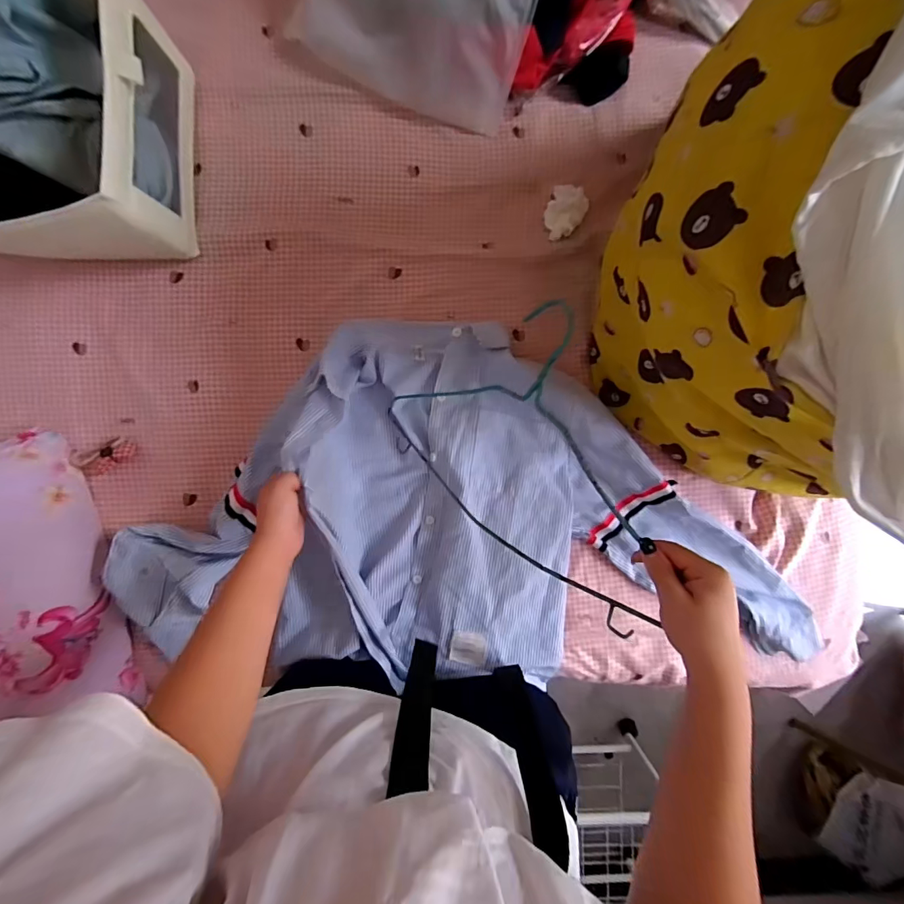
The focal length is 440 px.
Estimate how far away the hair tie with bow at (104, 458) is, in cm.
60.7
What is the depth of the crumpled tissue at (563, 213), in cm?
64.8
